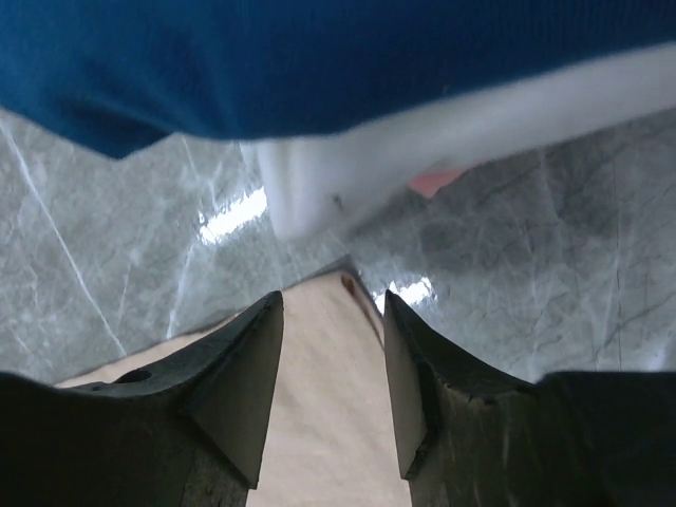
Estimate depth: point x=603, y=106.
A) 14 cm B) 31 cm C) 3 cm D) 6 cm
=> D) 6 cm
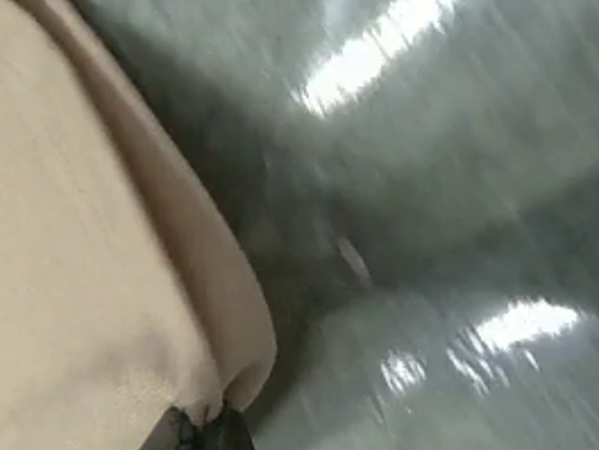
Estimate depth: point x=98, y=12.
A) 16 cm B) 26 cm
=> A) 16 cm
